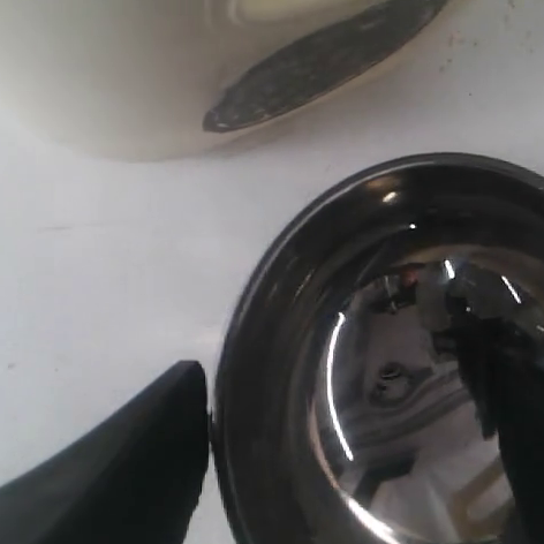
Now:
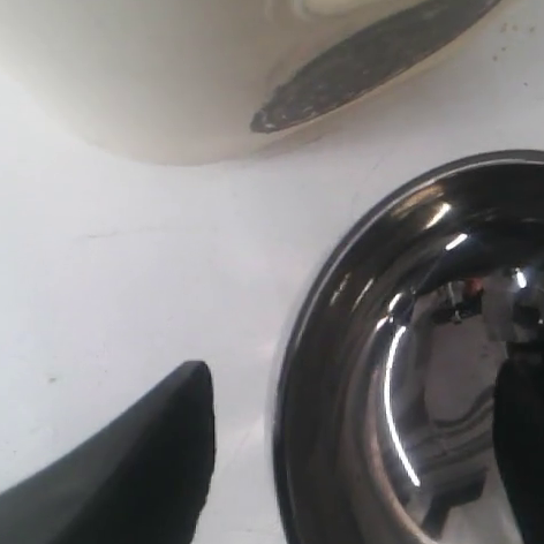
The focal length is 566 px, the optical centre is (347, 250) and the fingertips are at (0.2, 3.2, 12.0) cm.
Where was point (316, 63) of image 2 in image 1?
[260, 68]
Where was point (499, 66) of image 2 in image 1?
[445, 76]
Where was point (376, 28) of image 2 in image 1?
[315, 36]
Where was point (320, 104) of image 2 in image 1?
[272, 106]
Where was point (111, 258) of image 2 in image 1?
[70, 250]
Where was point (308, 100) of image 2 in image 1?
[258, 102]
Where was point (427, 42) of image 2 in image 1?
[370, 51]
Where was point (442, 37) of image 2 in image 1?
[385, 47]
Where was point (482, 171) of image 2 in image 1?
[415, 171]
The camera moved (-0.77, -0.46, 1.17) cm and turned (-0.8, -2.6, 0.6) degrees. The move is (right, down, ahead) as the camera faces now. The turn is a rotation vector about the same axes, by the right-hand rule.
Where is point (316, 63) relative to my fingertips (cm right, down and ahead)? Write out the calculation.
Match in image 1: (260, 68)
Lens distortion: small
Without the rotation = (260, 68) rotated by (0.8, 2.6, -0.6) degrees = (284, 61)
Disparity in x = 284 − 316 = -32 px
Pixels from centre = 284 − 347 = -63 px
Depth = (focal length × move right − pixels from centre × move ahead) ÷ disparity = (566 × (-0.77) − (-63) × 1.17) ÷ (-32) = (-435.82 − (-73.71)) ÷ (-32) = -362.11 ÷ (-32) = 11.3 cm
Right of the camera = (x − centre x) × depth ÷ focal length = (316 − 347) × 11.3 ÷ 566 = -0.6 cm
Down from the camera = (y − centre y) × depth ÷ focal length = (63 − 250) × 11.3 ÷ 566 = -3.7 cm
From the fingertips = (right, down, depth) − fingertips = (-0.6, -3.7, 11.3) − (0.2, 3.2, 12.0) = (-0.8, -6.9, -0.7) cm
Between the fingers? no
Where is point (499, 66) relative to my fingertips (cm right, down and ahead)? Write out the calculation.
Match in image 1: (445, 76)
Lens distortion: small
Without the rotation = (445, 76) rotated by (0.8, 2.6, -0.6) degrees = (470, 65)
Disparity in x = 470 − 499 = -29 px
Pixels from centre = 470 − 347 = 123 px
Depth = (focal length × move right − pixels from centre × move ahead) ÷ disparity = (566 × (-0.77) − 123 × 1.17) ÷ (-29) = (-435.82 − 143.91) ÷ (-29) = -579.73 ÷ (-29) = 20.0 cm
Right of the camera = (x − centre x) × depth ÷ focal length = (499 − 347) × 20.0 ÷ 566 = 5.4 cm
Down from the camera = (y − centre y) × depth ÷ focal length = (66 − 250) × 20.0 ÷ 566 = -6.5 cm
From the fingertips = (right, down, depth) − fingertips = (5.4, -6.5, 20.0) − (0.2, 3.2, 12.0) = (5.2, -9.7, 8.0) cm
Between the fingers? no
